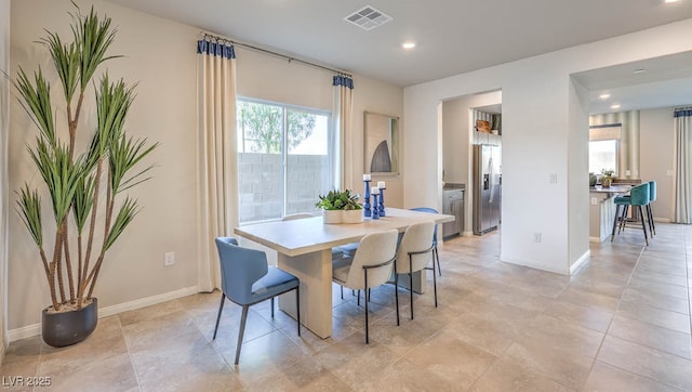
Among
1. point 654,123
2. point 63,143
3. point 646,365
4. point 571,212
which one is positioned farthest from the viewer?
point 654,123

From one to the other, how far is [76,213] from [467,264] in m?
4.17

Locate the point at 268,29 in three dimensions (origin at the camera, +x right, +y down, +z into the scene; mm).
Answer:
(-786, -1688, 3244)

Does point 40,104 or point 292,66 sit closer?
point 40,104

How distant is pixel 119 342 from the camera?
2.36 m

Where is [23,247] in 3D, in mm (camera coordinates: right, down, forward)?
(-2457, 391, 2428)

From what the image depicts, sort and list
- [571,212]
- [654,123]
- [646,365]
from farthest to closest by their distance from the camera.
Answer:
[654,123] > [571,212] > [646,365]

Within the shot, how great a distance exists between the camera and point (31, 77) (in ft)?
8.01

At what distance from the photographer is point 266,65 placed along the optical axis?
12.3 ft

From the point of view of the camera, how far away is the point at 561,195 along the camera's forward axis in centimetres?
386

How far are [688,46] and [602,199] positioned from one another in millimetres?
3046

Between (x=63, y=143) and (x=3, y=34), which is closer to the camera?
(x=3, y=34)

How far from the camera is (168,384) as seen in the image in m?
1.90

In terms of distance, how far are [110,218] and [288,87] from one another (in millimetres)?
2374

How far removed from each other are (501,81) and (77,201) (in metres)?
4.79

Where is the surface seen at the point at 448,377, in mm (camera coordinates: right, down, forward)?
(626, 1110, 1955)

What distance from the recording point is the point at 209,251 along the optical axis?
328 centimetres

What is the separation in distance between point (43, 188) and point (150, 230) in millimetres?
822

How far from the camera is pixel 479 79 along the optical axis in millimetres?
4543

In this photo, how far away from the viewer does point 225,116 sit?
3.33 m

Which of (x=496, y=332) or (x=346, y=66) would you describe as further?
(x=346, y=66)

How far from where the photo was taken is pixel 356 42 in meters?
3.58

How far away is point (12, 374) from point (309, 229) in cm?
209
